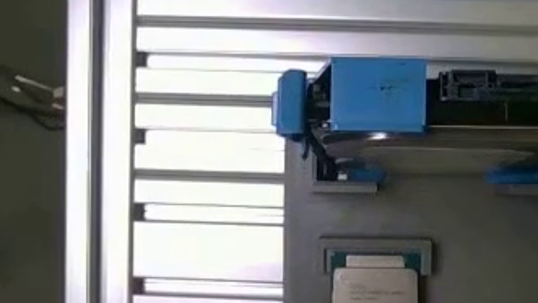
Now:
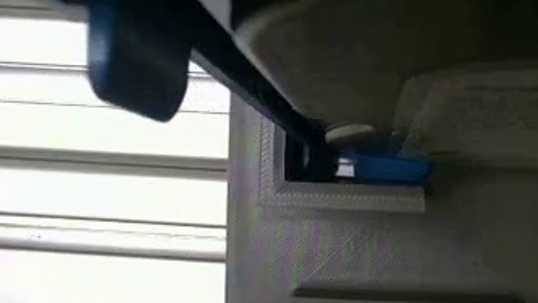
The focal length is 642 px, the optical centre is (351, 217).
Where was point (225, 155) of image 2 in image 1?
[281, 170]
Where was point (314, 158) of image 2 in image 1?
[328, 171]
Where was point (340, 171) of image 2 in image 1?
[339, 177]
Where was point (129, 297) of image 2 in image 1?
[232, 245]
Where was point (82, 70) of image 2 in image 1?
[207, 129]
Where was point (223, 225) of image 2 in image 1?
[281, 206]
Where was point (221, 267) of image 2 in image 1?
[280, 228]
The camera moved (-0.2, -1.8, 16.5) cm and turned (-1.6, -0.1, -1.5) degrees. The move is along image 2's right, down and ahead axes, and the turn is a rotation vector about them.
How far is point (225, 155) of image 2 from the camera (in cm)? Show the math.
In image 1: (281, 170)
Lens distortion: small
Without the rotation = (281, 170) rotated by (1.6, 0.1, 1.5) degrees = (283, 150)
Parallax in x = 283 - 225 = 58 px
Pixels from centre = 283 - 351 = -68 px
Depth = (focal length × move right - pixels from centre × move ahead) / parallax = (642 × (-0.2) - (-68) × 16.5) / 58 = (-128.4 - (-1122)) / 58 = 993.6 / 58 = 17.1 cm
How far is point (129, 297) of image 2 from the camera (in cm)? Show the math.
In image 1: (232, 245)
Lens distortion: small
Without the rotation = (232, 245) rotated by (1.6, 0.1, 1.5) degrees = (233, 224)
Parallax in x = 233 - 129 = 104 px
Pixels from centre = 233 - 351 = -118 px
Depth = (focal length × move right - pixels from centre × move ahead) / parallax = (642 × (-0.2) - (-118) × 16.5) / 104 = (-128.4 - (-1947)) / 104 = 1818.6 / 104 = 17.5 cm
